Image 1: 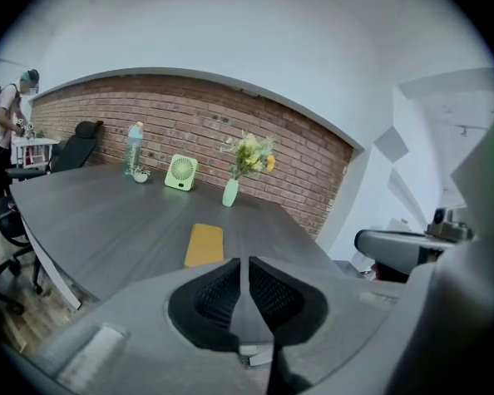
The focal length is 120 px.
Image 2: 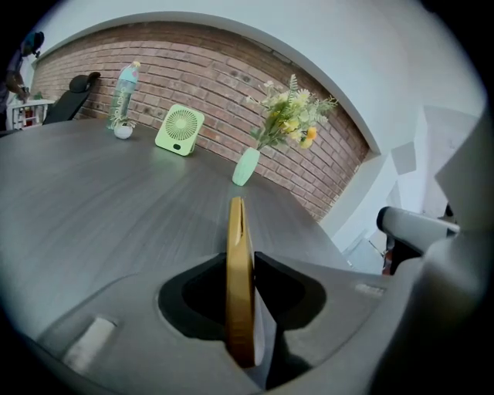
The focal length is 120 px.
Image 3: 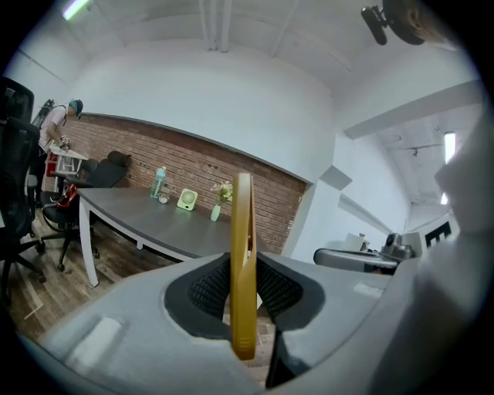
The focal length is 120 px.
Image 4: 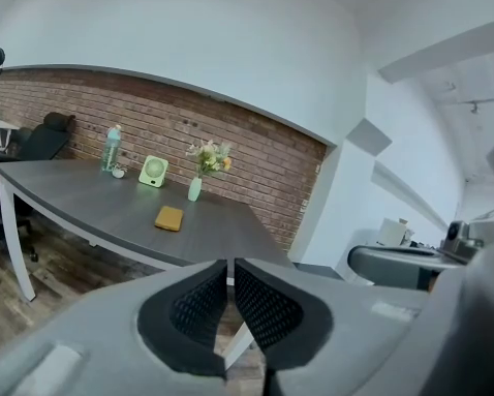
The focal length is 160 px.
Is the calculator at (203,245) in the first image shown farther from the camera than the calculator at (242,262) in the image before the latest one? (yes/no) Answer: yes
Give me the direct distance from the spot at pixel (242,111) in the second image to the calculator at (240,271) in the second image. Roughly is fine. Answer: 69 cm
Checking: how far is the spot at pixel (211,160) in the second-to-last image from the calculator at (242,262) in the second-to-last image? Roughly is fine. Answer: 123 cm
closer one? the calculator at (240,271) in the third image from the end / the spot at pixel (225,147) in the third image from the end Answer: the calculator at (240,271) in the third image from the end
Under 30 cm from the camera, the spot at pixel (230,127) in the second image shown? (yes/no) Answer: no
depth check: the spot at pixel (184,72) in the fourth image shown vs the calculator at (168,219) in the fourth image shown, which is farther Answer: the spot at pixel (184,72) in the fourth image shown
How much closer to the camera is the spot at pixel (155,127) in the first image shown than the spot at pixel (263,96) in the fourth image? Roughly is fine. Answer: 22 cm
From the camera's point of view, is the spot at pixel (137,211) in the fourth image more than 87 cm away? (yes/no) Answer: no
